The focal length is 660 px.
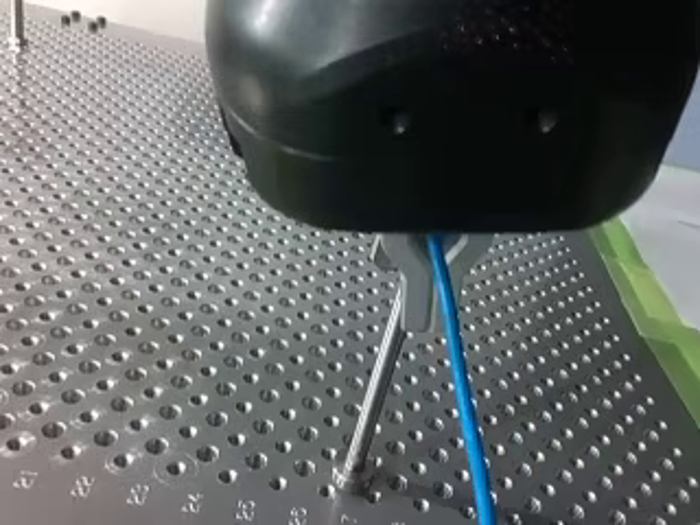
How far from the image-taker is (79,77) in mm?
623

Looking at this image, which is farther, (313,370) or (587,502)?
(313,370)

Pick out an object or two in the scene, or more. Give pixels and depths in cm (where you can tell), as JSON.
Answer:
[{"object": "thin leaning post", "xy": [379, 383], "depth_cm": 24.9}, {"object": "cable", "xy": [456, 372]}, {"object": "forked clip", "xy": [412, 267]}]

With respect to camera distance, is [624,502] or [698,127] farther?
[698,127]

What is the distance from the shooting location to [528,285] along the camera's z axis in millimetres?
459

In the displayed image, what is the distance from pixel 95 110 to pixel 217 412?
1.186ft

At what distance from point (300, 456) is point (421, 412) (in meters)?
0.068

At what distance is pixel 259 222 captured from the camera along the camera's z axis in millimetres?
456

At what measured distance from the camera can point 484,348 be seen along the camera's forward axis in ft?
1.242

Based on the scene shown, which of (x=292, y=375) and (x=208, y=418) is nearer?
(x=208, y=418)

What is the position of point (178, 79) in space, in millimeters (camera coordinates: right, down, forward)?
(-170, -181, 677)

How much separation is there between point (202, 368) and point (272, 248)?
0.418 ft

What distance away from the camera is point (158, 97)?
2.040ft

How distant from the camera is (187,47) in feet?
2.589

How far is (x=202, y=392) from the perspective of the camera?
0.302 meters

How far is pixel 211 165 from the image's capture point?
518 millimetres

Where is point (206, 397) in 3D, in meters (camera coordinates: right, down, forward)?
(-0.064, 0.061, 0.300)

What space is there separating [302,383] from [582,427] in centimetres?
14.9
